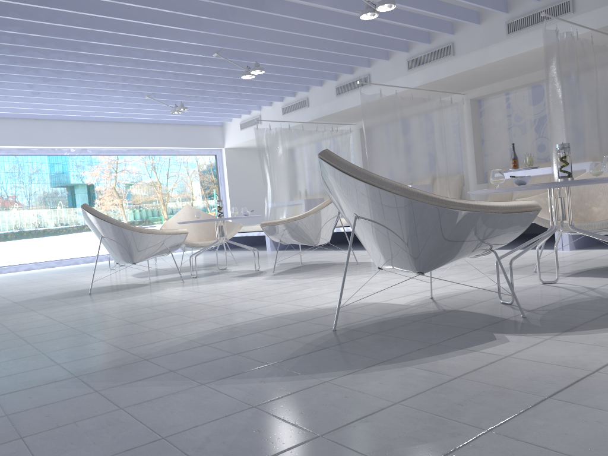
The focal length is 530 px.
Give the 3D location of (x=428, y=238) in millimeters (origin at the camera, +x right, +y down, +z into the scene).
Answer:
(480, 40, 2023)

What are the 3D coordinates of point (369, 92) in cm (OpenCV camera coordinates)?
(91, -190, 739)

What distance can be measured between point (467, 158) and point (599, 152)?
2.57 metres

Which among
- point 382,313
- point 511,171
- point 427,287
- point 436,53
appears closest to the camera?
point 382,313

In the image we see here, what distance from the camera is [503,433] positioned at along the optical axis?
110cm

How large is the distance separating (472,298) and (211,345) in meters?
1.32

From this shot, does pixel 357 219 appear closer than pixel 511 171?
Yes

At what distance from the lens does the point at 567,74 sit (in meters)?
4.55

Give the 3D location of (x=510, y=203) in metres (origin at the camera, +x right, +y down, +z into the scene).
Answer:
(0.78, -0.09, 1.98)

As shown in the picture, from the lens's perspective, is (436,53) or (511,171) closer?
(511,171)

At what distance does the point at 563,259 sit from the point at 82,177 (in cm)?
944

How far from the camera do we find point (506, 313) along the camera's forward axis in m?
2.23

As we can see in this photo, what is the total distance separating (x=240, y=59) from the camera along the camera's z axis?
6458 millimetres

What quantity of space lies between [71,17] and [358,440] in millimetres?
5064

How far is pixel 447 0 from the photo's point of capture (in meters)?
6.26

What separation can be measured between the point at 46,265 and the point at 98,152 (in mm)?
2136

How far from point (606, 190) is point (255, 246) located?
6.92 meters

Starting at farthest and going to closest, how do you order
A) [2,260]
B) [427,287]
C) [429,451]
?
1. [2,260]
2. [427,287]
3. [429,451]

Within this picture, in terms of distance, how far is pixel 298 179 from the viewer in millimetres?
8285

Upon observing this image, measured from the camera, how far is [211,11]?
505 centimetres

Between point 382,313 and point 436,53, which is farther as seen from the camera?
point 436,53

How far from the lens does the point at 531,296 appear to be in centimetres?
255

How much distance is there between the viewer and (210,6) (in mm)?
5045
